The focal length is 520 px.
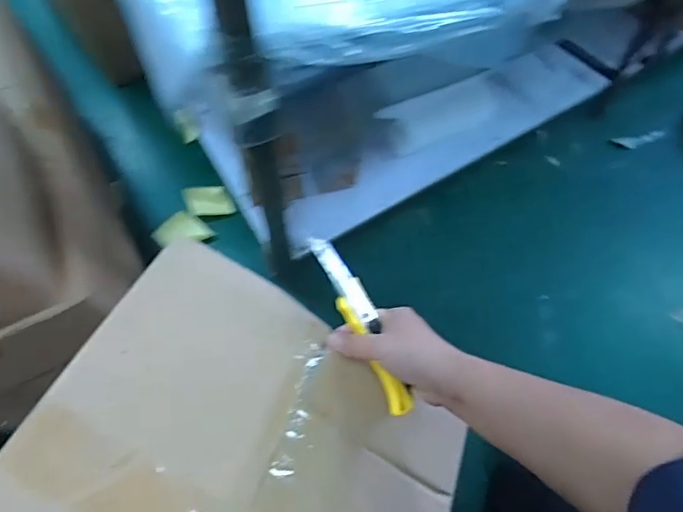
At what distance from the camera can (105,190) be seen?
141.7 centimetres

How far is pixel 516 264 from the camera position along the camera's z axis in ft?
5.974

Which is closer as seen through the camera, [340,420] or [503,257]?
[340,420]

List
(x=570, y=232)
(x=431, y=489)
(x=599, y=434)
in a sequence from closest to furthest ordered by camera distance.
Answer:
(x=599, y=434)
(x=431, y=489)
(x=570, y=232)

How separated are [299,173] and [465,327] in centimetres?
118.6

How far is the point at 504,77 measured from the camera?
1.306 meters

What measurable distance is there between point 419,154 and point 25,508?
111.1cm

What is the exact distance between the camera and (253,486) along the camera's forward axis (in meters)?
0.438

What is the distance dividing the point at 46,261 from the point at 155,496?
0.506 m

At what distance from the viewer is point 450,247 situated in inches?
74.82

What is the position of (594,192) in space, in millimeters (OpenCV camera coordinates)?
(798, -206, 1644)

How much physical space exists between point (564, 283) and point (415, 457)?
4.578 ft

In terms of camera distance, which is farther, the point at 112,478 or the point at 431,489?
the point at 431,489

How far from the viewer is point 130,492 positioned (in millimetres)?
408

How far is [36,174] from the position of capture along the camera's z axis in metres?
0.817

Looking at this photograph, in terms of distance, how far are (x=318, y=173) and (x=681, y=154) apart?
127.6cm

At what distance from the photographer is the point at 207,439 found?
0.442m

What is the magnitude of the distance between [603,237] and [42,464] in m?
1.660

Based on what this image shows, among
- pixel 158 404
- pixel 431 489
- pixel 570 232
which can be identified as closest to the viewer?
pixel 158 404

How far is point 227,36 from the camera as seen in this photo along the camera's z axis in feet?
1.729

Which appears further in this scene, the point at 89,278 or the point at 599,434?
the point at 89,278

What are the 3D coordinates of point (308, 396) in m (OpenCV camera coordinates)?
(-0.030, 0.126, 0.477)

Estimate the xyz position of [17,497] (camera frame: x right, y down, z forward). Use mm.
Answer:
(-231, 171, 374)
